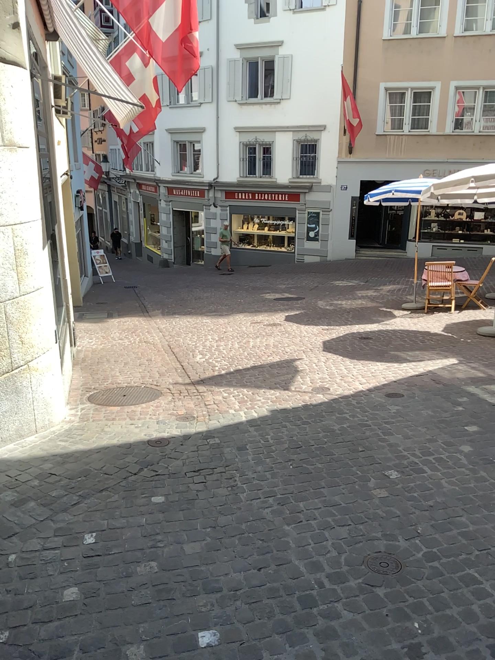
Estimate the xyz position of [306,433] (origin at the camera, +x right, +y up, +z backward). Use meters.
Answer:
(0.45, -0.81, -4.25)

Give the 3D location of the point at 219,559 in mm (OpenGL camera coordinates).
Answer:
(-144, -1134, -2693)

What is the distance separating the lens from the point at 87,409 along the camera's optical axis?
467cm

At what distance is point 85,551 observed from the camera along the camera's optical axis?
9.07ft

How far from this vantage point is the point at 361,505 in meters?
3.14

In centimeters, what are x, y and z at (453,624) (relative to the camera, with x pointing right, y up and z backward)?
(82, -118, -219)

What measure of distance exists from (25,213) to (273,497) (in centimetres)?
255

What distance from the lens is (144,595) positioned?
2439 millimetres

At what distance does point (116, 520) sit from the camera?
3043mm

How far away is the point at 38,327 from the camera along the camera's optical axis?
13.8 ft

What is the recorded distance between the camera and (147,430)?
4.36 meters

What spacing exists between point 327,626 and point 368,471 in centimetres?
145

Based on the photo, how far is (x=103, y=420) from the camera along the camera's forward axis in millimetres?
4496

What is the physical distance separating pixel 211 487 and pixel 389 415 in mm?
1808

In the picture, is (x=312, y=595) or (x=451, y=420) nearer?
(x=312, y=595)

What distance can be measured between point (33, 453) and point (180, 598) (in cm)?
185

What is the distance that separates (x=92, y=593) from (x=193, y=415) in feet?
7.56

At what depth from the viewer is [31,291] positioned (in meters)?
4.04

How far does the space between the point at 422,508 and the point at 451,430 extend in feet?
4.08
